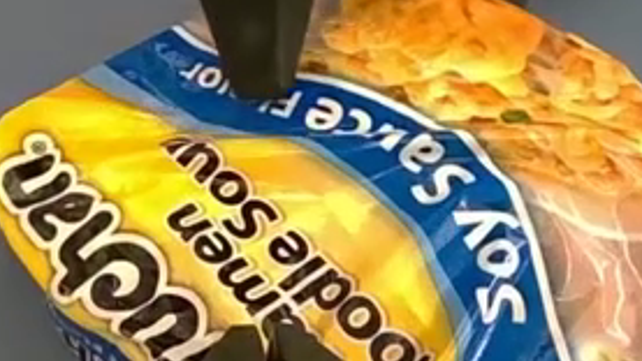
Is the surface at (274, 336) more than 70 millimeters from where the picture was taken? yes
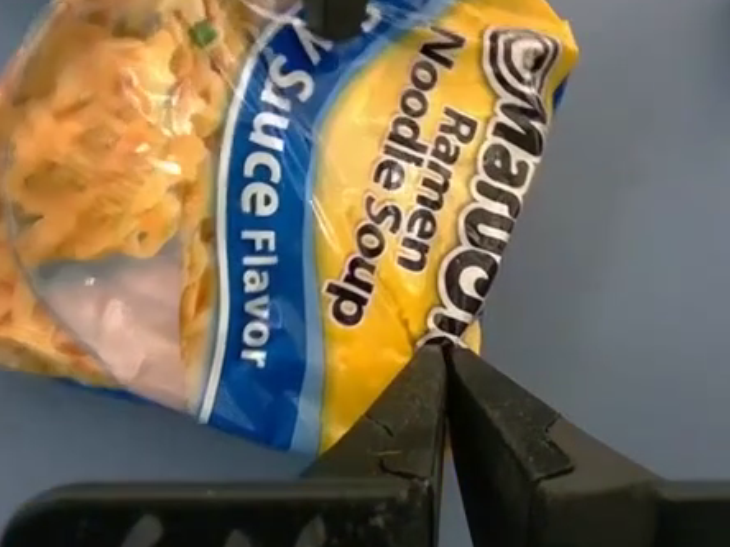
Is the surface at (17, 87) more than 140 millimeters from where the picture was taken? no
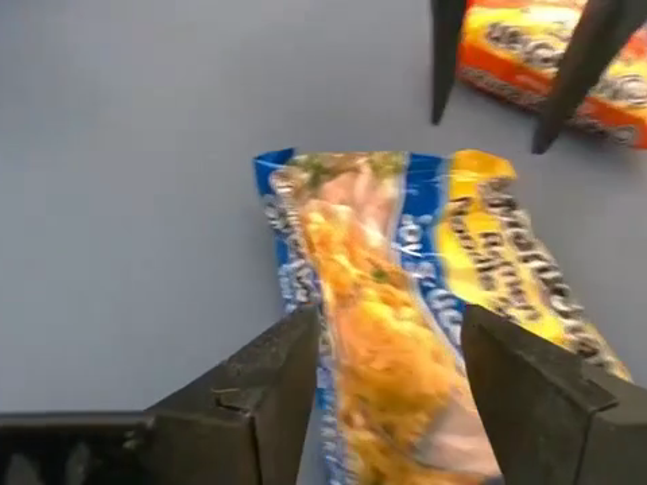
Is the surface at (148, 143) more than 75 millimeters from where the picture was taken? yes
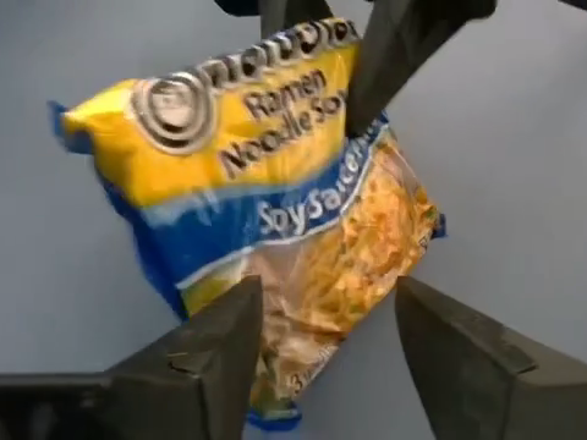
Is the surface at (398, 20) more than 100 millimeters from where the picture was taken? yes
